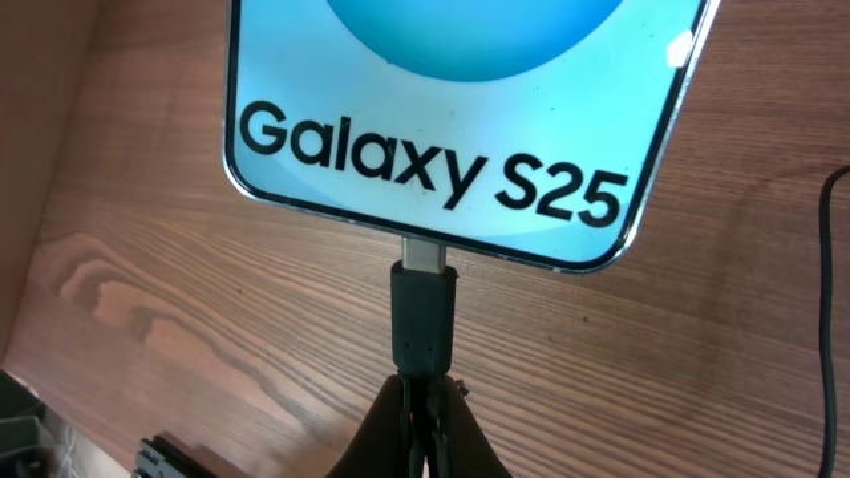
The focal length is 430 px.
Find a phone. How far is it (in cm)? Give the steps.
Pixel: (446, 121)
Opposite edges: (225, 136), (668, 136)
Size in pixels = 668 − 225 = 443 px
Physical size ≈ 6.9 cm
Depth = focal length × physical size ÷ size in pixels = 430 × 6.9 ÷ 443 = 6.7 cm
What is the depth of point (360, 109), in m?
0.07
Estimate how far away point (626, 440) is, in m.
0.28
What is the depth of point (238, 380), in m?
0.43
